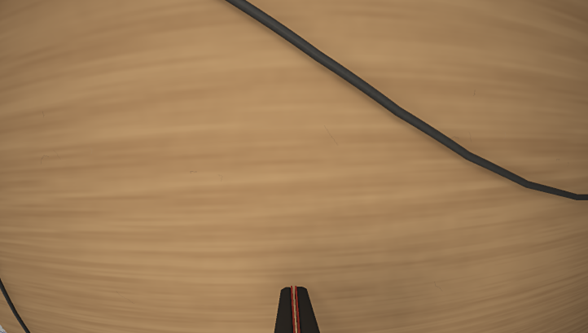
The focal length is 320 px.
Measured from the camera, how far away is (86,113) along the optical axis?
0.100 m

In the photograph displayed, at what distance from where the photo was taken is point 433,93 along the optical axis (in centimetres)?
10.5

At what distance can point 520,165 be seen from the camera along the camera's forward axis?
0.395ft

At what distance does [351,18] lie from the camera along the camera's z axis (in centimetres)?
9.3

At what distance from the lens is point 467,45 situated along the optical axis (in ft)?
0.319

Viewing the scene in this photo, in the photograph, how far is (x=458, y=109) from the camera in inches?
4.25

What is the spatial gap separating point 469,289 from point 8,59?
247 millimetres

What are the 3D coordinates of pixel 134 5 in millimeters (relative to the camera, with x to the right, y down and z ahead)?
(-50, -52, 86)

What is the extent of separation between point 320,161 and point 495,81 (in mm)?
75

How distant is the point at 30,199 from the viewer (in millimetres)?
115

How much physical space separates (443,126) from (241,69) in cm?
7.5

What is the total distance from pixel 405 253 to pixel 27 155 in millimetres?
173

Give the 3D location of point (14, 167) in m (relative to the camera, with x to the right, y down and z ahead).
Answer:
(-0.126, -0.001, 0.107)

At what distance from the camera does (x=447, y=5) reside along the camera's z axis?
0.299ft

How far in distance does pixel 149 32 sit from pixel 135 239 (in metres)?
0.086

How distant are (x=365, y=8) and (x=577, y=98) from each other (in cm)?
11.0

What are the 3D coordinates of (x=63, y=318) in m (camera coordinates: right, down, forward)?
(-0.148, 0.098, 0.154)

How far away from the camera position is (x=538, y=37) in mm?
95
